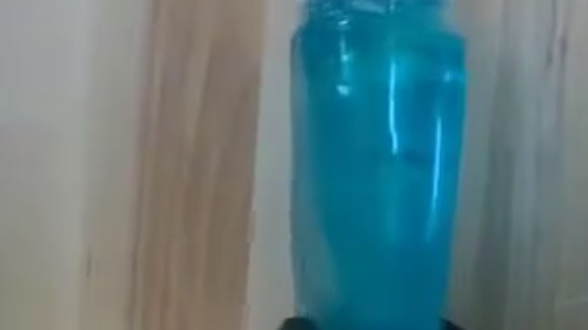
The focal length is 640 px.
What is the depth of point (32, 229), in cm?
13.2
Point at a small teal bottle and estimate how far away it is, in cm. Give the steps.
Location: (376, 45)
Edges: (294, 180), (456, 180)
Apparent span = 456 - 294 = 162 px
Actual span ~ 2.2 cm
Distance from the camera = focal length * actual span / apparent span = 640 * 2.2 / 162 = 8.7 cm
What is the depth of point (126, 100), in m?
0.119
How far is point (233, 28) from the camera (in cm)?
10.8
